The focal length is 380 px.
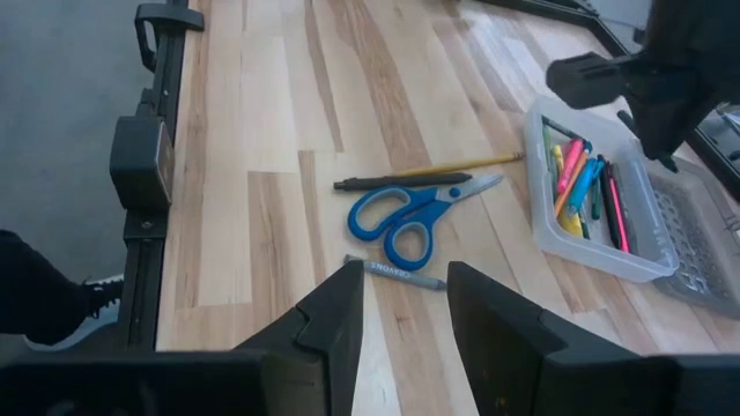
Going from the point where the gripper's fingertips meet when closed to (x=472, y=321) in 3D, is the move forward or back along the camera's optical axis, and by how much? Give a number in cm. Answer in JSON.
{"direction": "back", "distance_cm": 2.3}

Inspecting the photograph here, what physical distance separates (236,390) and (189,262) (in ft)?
0.79

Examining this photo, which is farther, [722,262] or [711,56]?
[722,262]

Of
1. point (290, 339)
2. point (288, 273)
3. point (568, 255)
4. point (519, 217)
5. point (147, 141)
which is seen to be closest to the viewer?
point (290, 339)

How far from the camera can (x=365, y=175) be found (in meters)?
0.34

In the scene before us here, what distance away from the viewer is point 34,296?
64.5cm

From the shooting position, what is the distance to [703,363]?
35 millimetres

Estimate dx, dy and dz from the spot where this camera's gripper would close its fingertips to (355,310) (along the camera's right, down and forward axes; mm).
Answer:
(-14, 4, -26)

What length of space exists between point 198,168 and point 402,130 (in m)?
0.20

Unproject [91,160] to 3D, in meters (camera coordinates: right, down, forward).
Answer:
(-0.884, -0.159, 1.176)

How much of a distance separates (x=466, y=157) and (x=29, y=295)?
752 millimetres

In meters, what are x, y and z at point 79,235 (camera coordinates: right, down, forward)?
(-0.818, 0.070, 1.040)

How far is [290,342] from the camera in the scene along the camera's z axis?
61 mm

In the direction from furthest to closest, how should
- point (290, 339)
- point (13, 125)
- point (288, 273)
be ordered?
point (13, 125)
point (288, 273)
point (290, 339)

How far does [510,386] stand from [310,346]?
0.124 feet

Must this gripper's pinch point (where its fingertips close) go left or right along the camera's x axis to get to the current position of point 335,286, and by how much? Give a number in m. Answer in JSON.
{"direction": "left", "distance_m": 0.019}

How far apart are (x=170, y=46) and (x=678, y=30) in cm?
41.5

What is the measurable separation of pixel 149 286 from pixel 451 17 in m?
0.56

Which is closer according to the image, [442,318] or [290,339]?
[290,339]

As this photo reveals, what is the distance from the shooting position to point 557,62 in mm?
286

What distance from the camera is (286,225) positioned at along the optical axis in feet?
0.95

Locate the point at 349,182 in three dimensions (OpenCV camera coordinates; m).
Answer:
(-0.018, -0.024, 0.326)

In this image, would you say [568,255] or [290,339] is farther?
[568,255]

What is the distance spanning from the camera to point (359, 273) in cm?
9.6

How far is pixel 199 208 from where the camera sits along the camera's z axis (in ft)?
0.90

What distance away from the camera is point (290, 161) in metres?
0.33

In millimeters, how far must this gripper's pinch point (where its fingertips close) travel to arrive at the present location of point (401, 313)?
177
